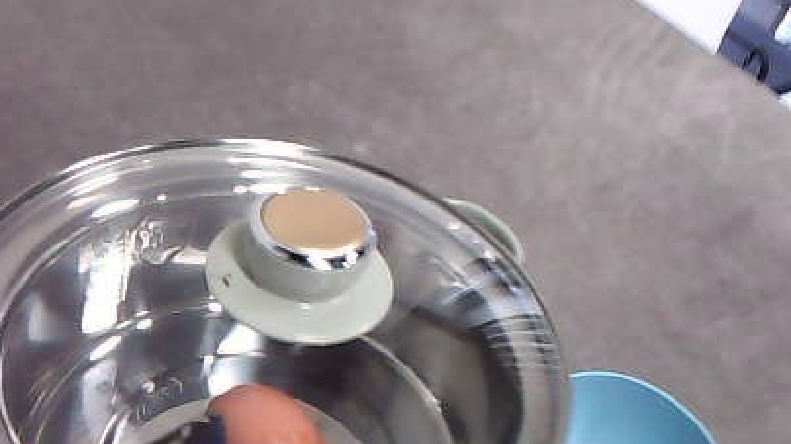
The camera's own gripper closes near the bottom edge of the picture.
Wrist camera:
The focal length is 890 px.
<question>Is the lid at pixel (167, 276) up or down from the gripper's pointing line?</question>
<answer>Go down.</answer>
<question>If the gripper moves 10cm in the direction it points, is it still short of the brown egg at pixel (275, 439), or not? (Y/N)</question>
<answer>Y.</answer>
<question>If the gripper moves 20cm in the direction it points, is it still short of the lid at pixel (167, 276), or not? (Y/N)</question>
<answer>Y.</answer>
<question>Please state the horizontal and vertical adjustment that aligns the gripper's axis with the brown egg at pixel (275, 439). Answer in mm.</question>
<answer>You'd move 105mm left and 128mm down.</answer>
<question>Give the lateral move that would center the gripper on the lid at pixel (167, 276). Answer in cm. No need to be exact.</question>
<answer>Looks like 16cm left.</answer>
